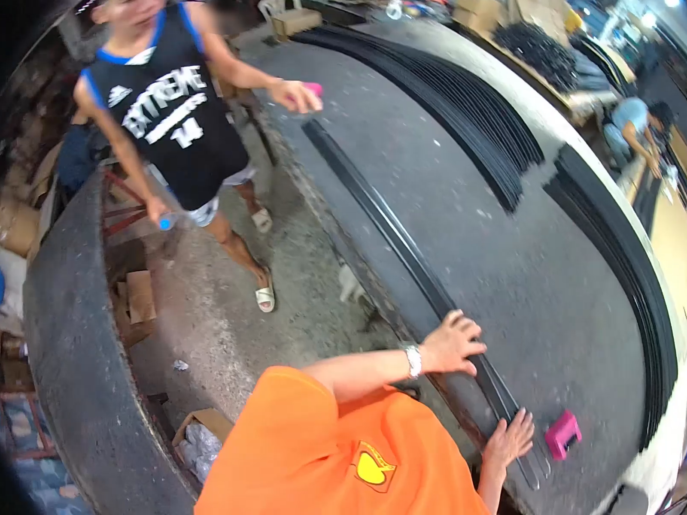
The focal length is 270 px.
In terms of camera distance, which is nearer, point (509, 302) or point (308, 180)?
point (509, 302)

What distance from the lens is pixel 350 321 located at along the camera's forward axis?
135.4 cm

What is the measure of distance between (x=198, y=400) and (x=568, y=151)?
217.7cm

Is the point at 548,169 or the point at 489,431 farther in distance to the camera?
the point at 548,169

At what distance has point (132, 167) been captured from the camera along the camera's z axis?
23.50 inches

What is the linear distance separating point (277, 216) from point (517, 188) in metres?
1.264

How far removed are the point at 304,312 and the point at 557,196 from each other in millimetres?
1239

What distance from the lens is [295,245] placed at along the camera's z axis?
147.3 cm

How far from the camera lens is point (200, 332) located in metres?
1.334

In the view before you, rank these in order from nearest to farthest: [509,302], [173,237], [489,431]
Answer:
[489,431]
[509,302]
[173,237]

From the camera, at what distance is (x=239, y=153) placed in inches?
33.96

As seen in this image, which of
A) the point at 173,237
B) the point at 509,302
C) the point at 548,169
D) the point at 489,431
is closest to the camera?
the point at 489,431

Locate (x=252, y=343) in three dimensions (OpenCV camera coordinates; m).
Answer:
(-0.490, 0.450, 1.302)

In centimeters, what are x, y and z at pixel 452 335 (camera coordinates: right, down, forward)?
(21.5, 15.5, 47.8)

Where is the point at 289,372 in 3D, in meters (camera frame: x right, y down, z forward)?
(-0.064, 0.132, 0.282)

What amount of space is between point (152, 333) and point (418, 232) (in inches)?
60.05

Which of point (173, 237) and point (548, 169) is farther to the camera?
point (173, 237)

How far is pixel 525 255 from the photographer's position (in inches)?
22.81

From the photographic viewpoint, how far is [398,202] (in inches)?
24.77

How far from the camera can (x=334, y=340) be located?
4.275 feet

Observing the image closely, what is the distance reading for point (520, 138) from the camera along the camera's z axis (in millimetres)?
675

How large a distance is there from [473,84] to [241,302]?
4.973 ft

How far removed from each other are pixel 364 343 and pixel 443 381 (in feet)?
2.667
